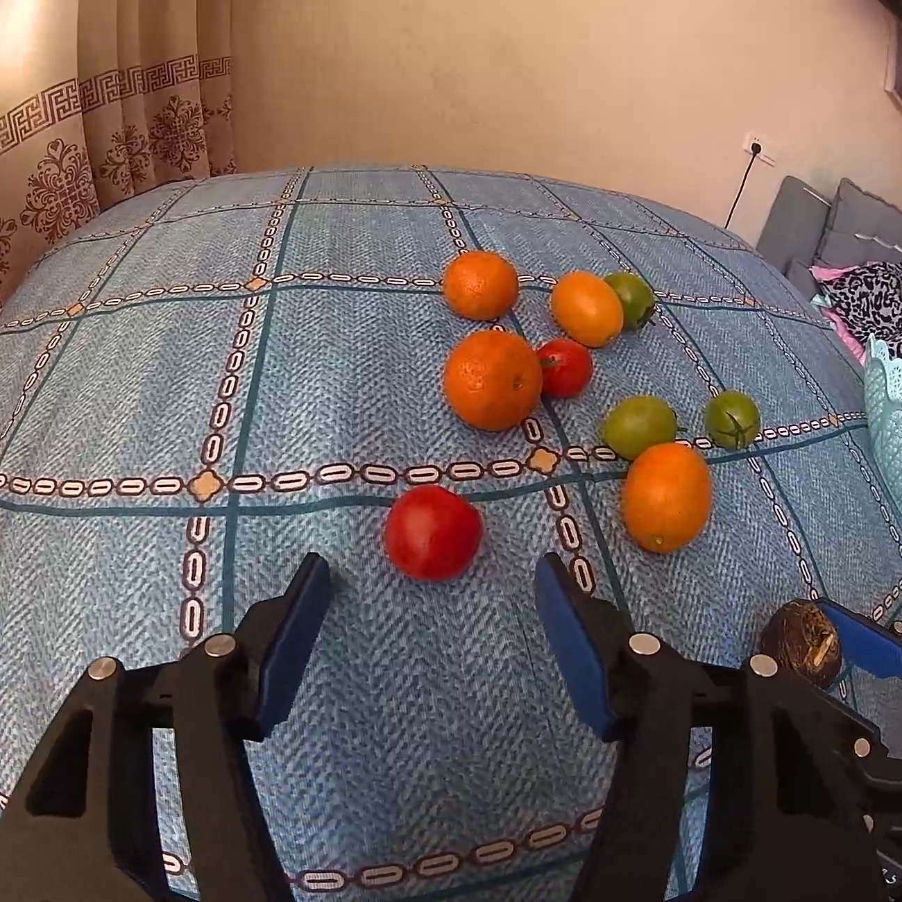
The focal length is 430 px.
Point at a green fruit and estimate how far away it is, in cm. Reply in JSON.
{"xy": [643, 421], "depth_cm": 15.2}
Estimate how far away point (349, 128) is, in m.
0.793
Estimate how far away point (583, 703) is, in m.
0.073
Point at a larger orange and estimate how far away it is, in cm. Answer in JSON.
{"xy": [493, 374], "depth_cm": 14.6}
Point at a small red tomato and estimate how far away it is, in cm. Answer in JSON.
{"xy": [431, 531], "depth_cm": 11.6}
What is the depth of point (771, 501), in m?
0.161
